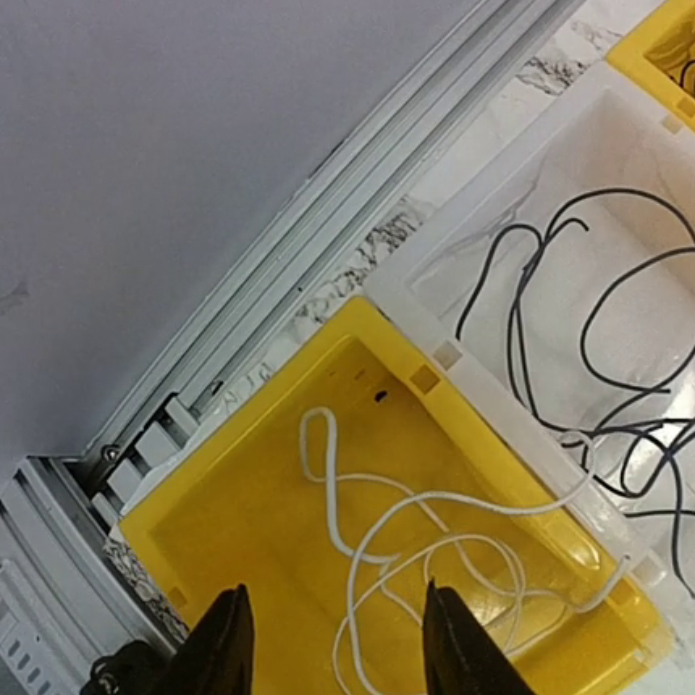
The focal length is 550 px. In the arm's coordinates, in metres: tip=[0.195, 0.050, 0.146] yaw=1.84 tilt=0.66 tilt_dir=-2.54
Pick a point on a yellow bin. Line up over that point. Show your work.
Yellow bin: pixel (238, 514)
Where the gripper would land: (420, 511)
Offset right in the picture ≈ -0.067 m
Offset up in the picture ≈ 0.003 m
Picture right, in the arm's axes = (cos(yaw), sin(yaw)) = (cos(1.84), sin(1.84)) = (-0.266, 0.964)
Picture up, in the arm's axes = (-sin(yaw), cos(yaw)) = (-0.964, -0.266)
Move = offset right * picture right + offset up * picture up = -0.067 * (-0.266, 0.964) + 0.003 * (-0.964, -0.266) = (0.015, -0.065) m
Goal = tip + move = (0.195, 0.050) + (0.015, -0.065) = (0.210, -0.015) m
Length of the move = sqrt(0.015^2 + (-0.065)^2) = 0.067 m
Lined up before the move (within 0.02 m)? 0.067 >= 0.02, so no
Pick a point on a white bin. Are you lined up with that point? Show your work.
White bin: pixel (605, 134)
Where the gripper would land: (420, 511)
Offset right in the picture ≈ 0.082 m
Offset up in the picture ≈ 0.134 m
Picture right, in the arm's axes = (cos(yaw), sin(yaw)) = (cos(1.84), sin(1.84)) = (-0.266, 0.964)
Picture up, in the arm's axes = (-sin(yaw), cos(yaw)) = (-0.964, -0.266)
Move = offset right * picture right + offset up * picture up = 0.082 * (-0.266, 0.964) + 0.134 * (-0.964, -0.266) = (-0.151, 0.043) m
Goal = tip + move = (0.195, 0.050) + (-0.151, 0.043) = (0.044, 0.093) m
Length of the move = sqrt((-0.151)^2 + 0.043^2) = 0.157 m
Lined up (within 0.02 m)? 0.157 >= 0.02, so no
